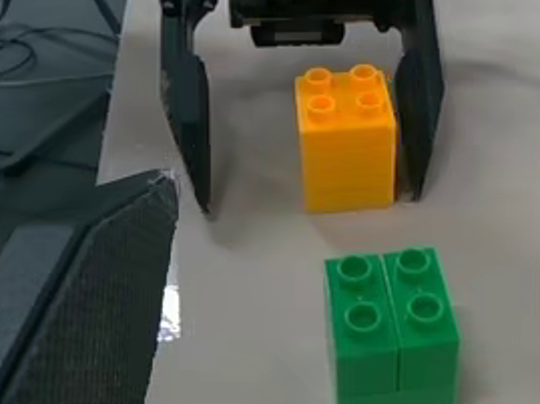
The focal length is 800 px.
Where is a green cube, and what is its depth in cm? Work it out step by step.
Location: (386, 334)
Edges: (333, 347), (459, 336)
Span in the image = √((459 − 333)² + (347 − 336)²) = 126 px
Actual span ≈ 2.9 cm
Distance = focal length × actual span ÷ span in the image = 800 × 2.9 ÷ 126 = 18.4 cm
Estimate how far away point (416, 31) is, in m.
0.284
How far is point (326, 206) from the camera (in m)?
0.268
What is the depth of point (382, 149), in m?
0.256
